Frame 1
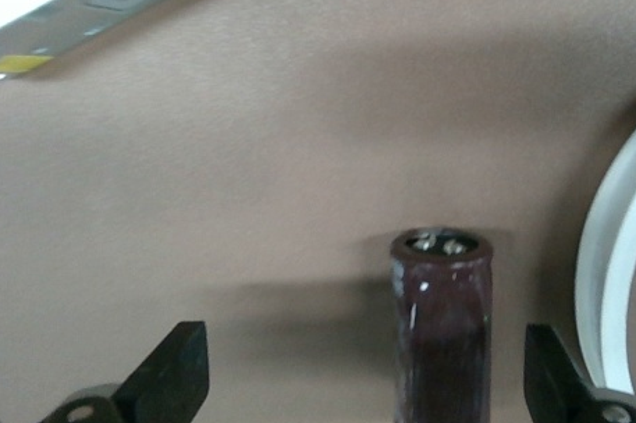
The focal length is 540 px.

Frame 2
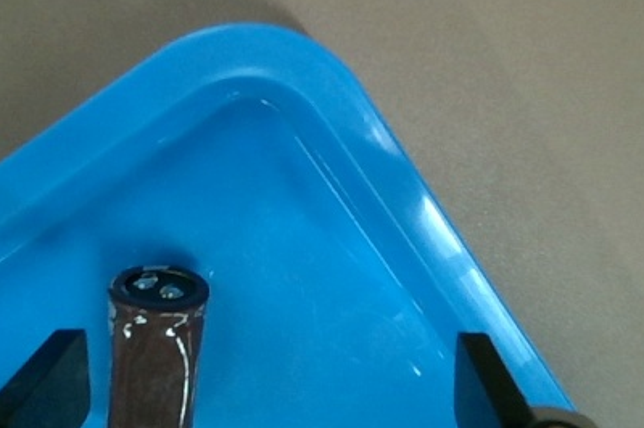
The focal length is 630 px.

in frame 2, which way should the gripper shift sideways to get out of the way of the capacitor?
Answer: right
